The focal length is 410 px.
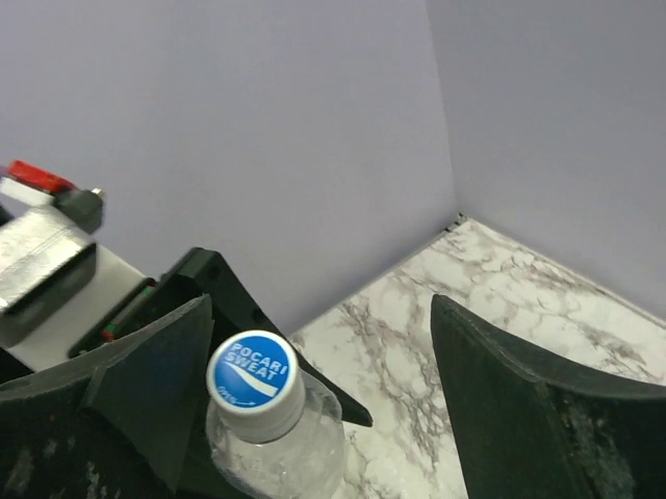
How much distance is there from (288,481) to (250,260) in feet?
1.990

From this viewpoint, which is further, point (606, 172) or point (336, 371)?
point (336, 371)

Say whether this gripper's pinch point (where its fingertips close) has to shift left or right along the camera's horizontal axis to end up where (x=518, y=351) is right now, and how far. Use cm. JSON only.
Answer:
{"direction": "right", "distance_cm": 4.6}

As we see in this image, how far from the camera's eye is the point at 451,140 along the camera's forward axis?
0.855 meters

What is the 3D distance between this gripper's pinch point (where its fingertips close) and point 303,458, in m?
0.060

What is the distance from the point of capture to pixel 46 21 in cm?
45.6

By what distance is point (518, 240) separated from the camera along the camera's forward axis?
84.9 cm

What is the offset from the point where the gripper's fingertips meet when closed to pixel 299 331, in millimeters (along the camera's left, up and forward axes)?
(71, -144, 700)

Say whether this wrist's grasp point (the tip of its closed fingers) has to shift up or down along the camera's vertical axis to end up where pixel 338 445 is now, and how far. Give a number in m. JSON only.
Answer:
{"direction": "down", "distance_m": 0.064}

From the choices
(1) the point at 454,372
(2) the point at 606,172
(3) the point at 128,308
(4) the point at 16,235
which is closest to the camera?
(1) the point at 454,372

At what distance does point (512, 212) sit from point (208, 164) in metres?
0.588

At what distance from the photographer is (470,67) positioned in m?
0.699

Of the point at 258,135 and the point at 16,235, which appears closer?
the point at 16,235

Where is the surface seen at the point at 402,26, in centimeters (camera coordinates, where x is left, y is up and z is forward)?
(-11.2, 38.3, 68.4)

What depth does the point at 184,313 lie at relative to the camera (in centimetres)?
12.6

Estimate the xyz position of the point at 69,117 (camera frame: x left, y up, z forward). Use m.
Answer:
(0.336, 0.169, 0.507)

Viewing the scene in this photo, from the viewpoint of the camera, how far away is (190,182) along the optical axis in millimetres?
624

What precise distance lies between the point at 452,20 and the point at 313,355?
64.3 centimetres

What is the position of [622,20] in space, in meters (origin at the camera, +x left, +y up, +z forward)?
(-0.334, 0.271, 0.470)

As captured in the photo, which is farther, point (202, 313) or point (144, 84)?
point (144, 84)

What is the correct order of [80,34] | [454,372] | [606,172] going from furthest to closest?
[606,172] → [80,34] → [454,372]

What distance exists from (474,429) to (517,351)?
26 mm

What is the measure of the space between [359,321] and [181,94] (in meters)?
0.512

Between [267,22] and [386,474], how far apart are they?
677 mm

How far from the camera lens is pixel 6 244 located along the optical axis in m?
0.136

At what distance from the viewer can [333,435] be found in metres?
0.170

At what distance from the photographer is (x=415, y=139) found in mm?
813
